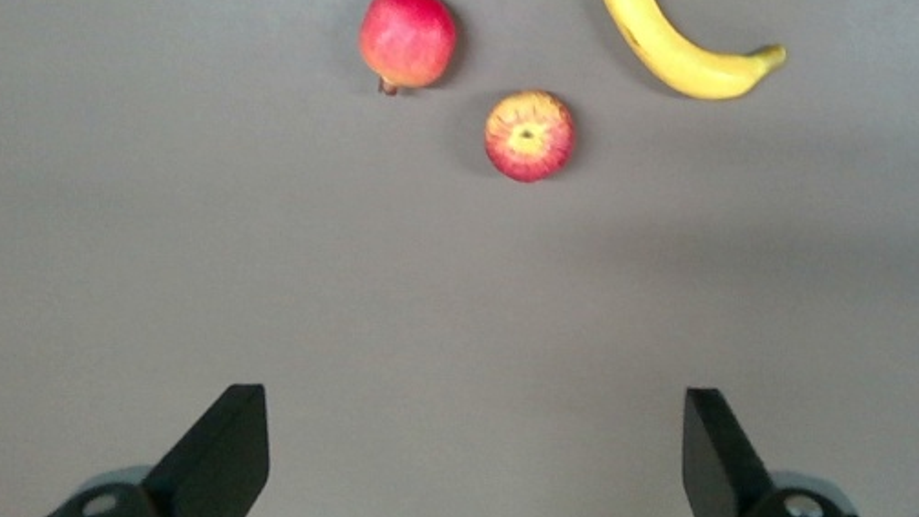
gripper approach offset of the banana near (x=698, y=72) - 41.1 centimeters
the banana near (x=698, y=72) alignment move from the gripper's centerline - 15.3 centimeters right, then 9.5 centimeters up
